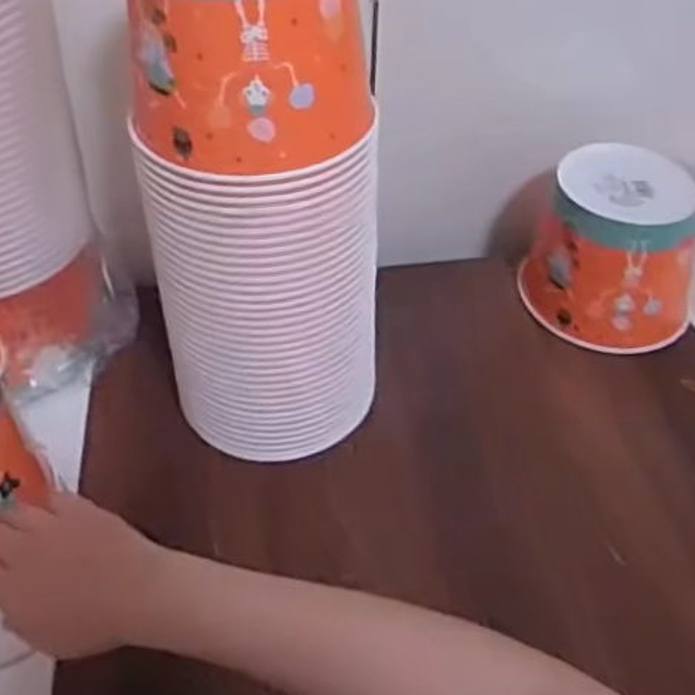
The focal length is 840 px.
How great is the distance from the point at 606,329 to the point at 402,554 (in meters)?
0.285

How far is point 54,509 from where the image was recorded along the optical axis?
50.6 cm

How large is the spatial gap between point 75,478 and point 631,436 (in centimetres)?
45.7

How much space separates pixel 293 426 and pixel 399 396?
0.357ft

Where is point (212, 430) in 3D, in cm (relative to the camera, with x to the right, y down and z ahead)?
(-10.9, 6.4, 68.6)

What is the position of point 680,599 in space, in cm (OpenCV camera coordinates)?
(23.4, 17.3, 60.7)

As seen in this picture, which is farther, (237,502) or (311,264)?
(237,502)

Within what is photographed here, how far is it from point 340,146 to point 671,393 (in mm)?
407

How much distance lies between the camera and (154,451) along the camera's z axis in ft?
2.293

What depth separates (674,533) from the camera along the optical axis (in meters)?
0.647

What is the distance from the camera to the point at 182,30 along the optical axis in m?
0.447

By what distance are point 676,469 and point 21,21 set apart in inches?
23.39

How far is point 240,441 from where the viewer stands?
26.94 inches

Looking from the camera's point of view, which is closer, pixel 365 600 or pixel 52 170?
pixel 365 600

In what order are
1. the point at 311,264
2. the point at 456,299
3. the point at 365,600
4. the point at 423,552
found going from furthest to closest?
the point at 456,299 → the point at 423,552 → the point at 311,264 → the point at 365,600

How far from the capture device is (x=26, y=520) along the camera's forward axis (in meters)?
0.503

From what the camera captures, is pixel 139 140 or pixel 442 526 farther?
pixel 442 526

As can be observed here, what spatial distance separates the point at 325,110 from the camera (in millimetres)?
487

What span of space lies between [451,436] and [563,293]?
0.181 m

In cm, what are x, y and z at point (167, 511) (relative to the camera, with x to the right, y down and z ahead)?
(-13.9, 12.3, 66.7)

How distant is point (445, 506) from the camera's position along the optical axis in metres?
0.668

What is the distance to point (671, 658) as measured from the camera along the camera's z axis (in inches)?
22.93

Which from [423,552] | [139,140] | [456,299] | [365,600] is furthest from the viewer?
[456,299]
